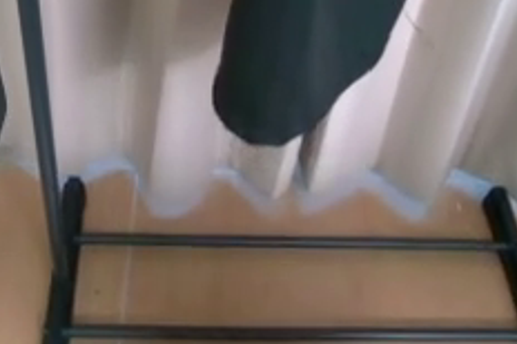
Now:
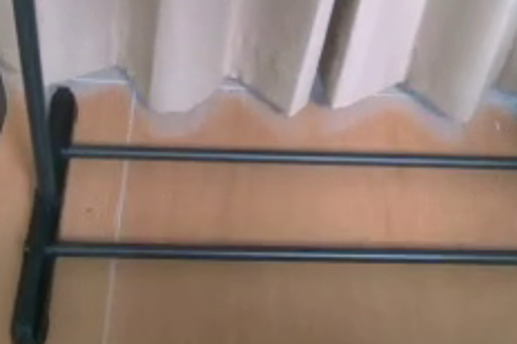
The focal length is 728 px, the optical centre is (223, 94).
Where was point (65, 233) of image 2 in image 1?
[78, 316]
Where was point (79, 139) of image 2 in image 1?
[88, 227]
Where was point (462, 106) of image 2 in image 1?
[427, 188]
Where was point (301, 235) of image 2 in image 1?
[283, 315]
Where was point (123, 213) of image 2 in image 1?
[127, 296]
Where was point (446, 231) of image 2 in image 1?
[411, 310]
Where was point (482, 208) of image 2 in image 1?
[443, 288]
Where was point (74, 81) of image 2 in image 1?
[84, 171]
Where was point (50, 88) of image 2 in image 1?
[62, 177]
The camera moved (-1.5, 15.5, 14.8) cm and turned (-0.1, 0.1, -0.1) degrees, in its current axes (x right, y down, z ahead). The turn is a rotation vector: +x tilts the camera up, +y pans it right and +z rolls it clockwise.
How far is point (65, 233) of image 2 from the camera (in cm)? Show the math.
Same point in image 1: (78, 316)
Lens distortion: small
With the camera's turn undone = (78, 316) rotated by (0.1, -0.1, 0.1) degrees = (76, 314)
Shift in y = 314 - 233 = 81 px
Pixels from centre = 314 - 94 = 220 px
Depth = (focal length × move down - pixels from centre × move ahead) / shift = (728 × 15.5 - 220 × 14.8) / 81 = (11284 - 3256) / 81 = 8028 / 81 = 99.1 cm
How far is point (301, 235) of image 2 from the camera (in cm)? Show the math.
Same point in image 1: (283, 315)
Lens distortion: small
With the camera's turn undone = (283, 315) rotated by (0.1, -0.1, 0.1) degrees = (281, 314)
Shift in y = 314 - 235 = 79 px
Pixels from centre = 314 - 94 = 220 px
Depth = (focal length × move down - pixels from centre × move ahead) / shift = (728 × 15.5 - 220 × 14.8) / 79 = (11284 - 3256) / 79 = 8028 / 79 = 101.6 cm
